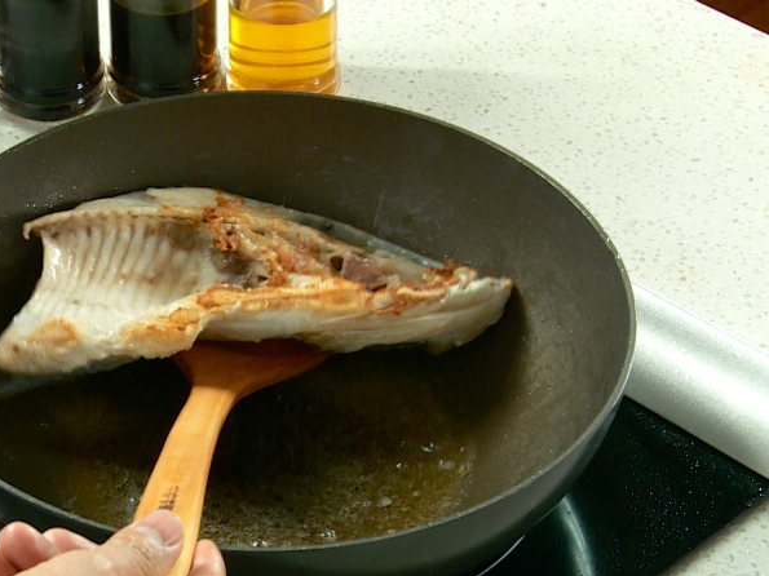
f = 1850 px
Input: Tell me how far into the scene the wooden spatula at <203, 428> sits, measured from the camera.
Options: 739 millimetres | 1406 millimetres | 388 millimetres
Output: 739 millimetres
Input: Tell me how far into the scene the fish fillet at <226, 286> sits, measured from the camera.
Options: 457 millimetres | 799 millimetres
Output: 799 millimetres
